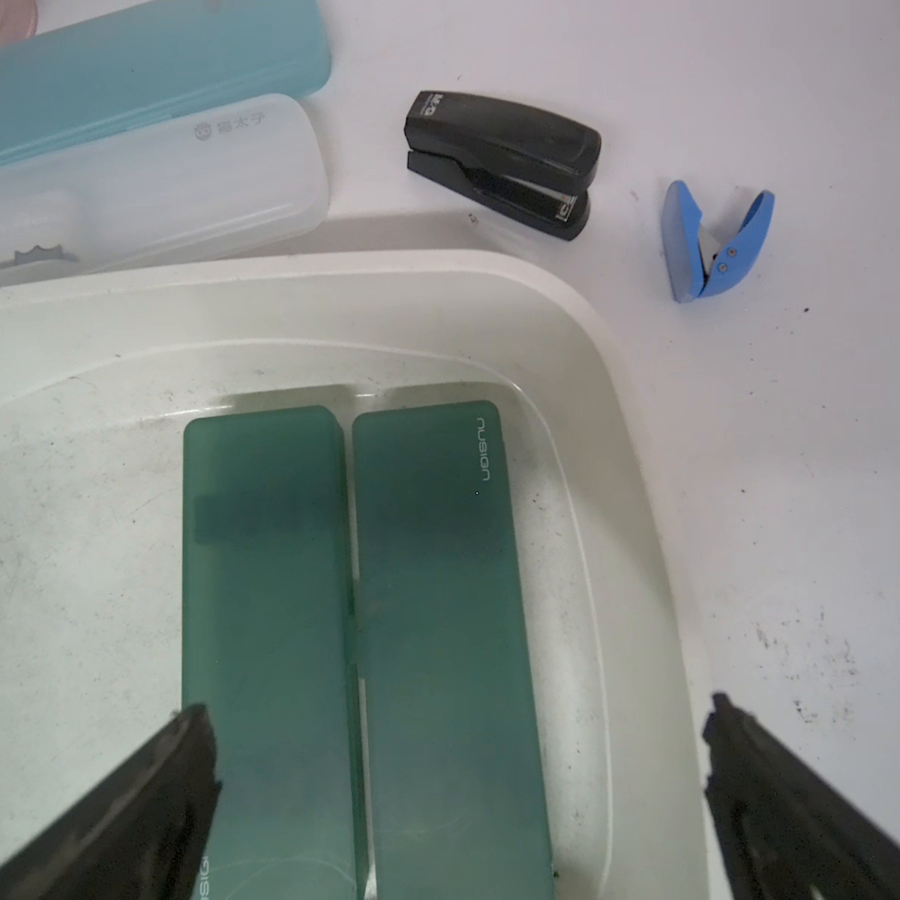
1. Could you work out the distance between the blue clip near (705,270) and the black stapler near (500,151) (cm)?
11.8cm
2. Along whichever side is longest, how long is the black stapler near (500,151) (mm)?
101mm
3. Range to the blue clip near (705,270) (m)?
0.257m
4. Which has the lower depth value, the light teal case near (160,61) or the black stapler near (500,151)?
The black stapler
